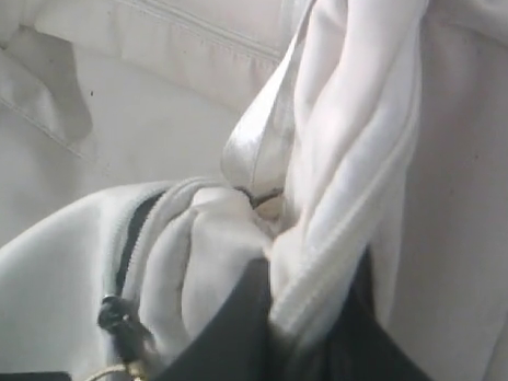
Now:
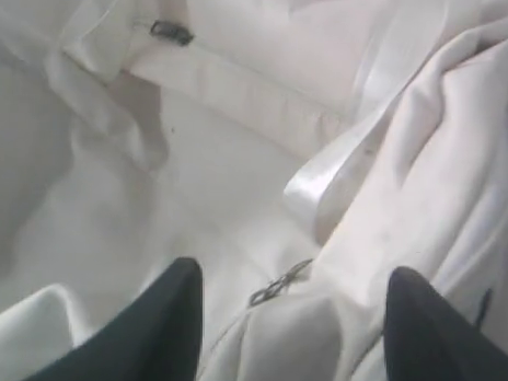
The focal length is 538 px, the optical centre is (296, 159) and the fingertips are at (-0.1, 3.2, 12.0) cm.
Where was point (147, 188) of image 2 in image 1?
[68, 164]
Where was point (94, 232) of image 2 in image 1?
[9, 220]
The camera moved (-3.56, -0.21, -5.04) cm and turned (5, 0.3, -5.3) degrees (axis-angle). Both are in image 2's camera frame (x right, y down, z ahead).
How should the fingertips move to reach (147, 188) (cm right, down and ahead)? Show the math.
Same point in image 1: (68, 164)
Lens distortion: small
Corrected for the turn = (68, 164) rotated by (-5, -0.3, 5.3) degrees = (62, 190)
Parallax in x = 62 - 147 = -85 px
Pixels from centre = 62 - 296 = -234 px
Depth = (focal length * move right - pixels from centre * move ahead) / parallax = (538 * (-3.56) - (-234) * (-5.04)) / (-85) = (-1915.28 - 1179.36) / (-85) = -3094.64 / (-85) = 36.4 cm
Right of the camera = (x - centre x) * depth / focal length = (147 - 296) * 36.4 / 538 = -10.1 cm
Down from the camera = (y - centre y) * depth / focal length = (188 - 159) * 36.4 / 538 = 2.0 cm
From the fingertips = (right, down, depth) - fingertips = (-10.1, 2.0, 36.4) - (-0.1, 3.2, 12.0) = (-10.0, -1.2, 24.4) cm
Would the fingertips close on that exact spot? no
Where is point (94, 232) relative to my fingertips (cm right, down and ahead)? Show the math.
Same point in image 1: (9, 220)
Lens distortion: small
Corrected for the turn = (9, 220) rotated by (-5, -0.3, 5.3) degrees = (-5, 241)
Parallax in x = -5 - 94 = -99 px
Pixels from centre = -5 - 296 = -301 px
Depth = (focal length * move right - pixels from centre * move ahead) / parallax = (538 * (-3.56) - (-301) * (-5.04)) / (-99) = (-1915.28 - 1517.04) / (-99) = -3432.32 / (-99) = 34.7 cm
Right of the camera = (x - centre x) * depth / focal length = (94 - 296) * 34.7 / 538 = -13.0 cm
Down from the camera = (y - centre y) * depth / focal length = (232 - 159) * 34.7 / 538 = 4.7 cm
From the fingertips = (right, down, depth) - fingertips = (-13.0, 4.7, 34.7) - (-0.1, 3.2, 12.0) = (-12.9, 1.5, 22.7) cm
Would the fingertips close on that exact spot? no
